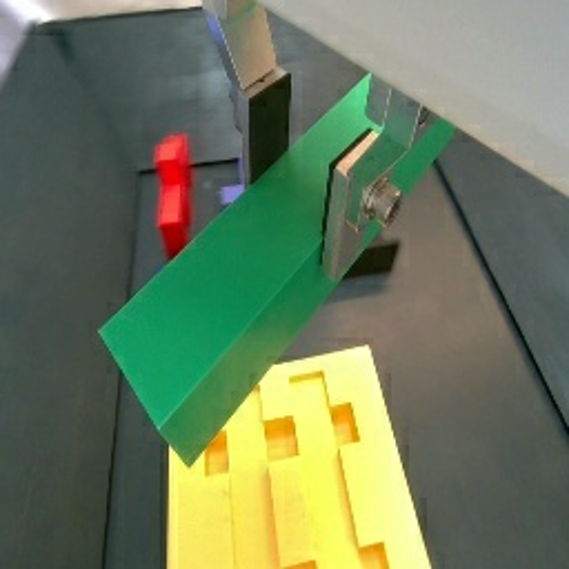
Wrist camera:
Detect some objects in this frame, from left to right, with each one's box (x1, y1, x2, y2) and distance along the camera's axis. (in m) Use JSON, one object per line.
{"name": "red plastic block", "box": [156, 136, 193, 260], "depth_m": 0.495}
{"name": "yellow puzzle board", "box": [167, 347, 431, 569], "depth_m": 0.349}
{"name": "purple plastic block", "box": [220, 184, 244, 204], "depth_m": 0.561}

